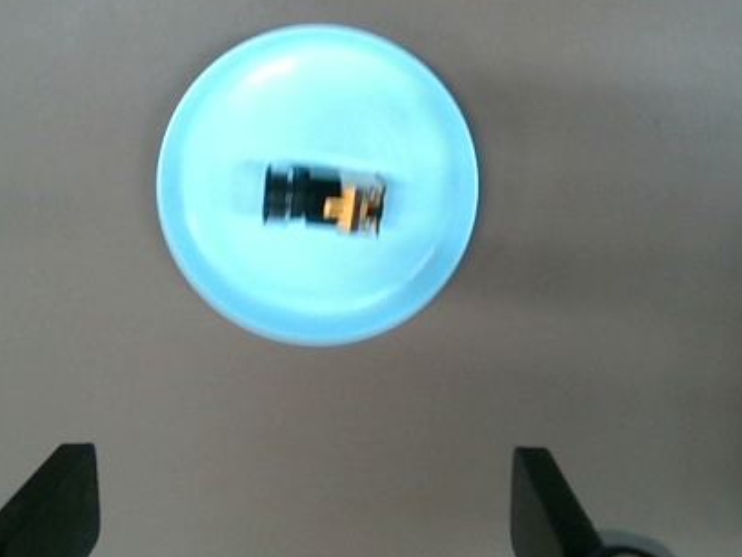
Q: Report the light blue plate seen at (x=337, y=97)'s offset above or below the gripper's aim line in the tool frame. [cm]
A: 11.0 centimetres up.
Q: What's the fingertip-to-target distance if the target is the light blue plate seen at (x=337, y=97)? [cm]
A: 27.6 centimetres.
